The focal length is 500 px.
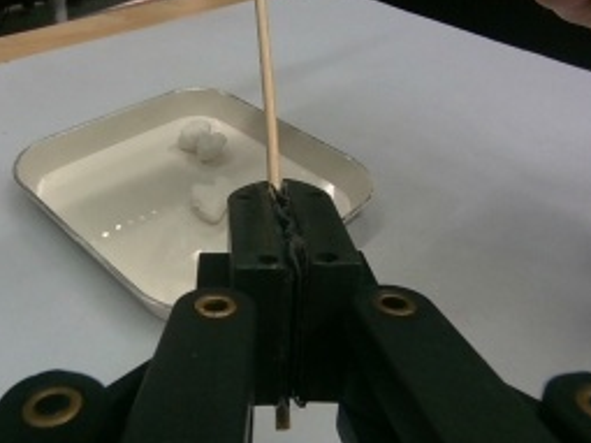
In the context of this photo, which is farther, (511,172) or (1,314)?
(511,172)

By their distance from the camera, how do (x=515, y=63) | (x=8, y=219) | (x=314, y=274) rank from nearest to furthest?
(x=314, y=274)
(x=8, y=219)
(x=515, y=63)

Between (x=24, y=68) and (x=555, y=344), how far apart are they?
1.252 feet

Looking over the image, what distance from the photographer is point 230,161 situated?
0.991ft

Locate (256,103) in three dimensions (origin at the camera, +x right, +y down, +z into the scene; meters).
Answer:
(-0.030, -0.086, 0.366)

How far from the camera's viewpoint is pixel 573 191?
33.8 centimetres

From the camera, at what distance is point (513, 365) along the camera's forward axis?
0.226 metres

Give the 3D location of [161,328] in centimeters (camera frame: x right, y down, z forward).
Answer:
(-5.7, 4.5, 20.7)

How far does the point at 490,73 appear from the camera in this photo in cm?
46.5

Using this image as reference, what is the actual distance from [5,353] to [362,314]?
6.68 inches

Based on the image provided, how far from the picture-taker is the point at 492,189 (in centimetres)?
32.6

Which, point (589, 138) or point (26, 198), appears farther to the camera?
point (589, 138)

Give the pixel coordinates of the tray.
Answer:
(86, 191)

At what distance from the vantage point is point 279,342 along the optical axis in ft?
0.264

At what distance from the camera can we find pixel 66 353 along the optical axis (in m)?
0.190

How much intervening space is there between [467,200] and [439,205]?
0.066ft

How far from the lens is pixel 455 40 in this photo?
0.518 metres

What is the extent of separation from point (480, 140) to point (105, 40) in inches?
12.24
